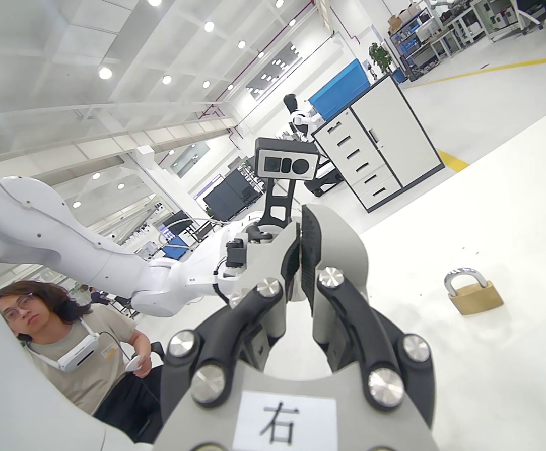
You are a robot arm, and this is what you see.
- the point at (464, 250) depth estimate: 31.1 cm
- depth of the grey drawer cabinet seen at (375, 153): 155.5 cm
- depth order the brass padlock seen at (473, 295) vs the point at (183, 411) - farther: The brass padlock seen at (473, 295)
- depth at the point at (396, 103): 141.8 cm
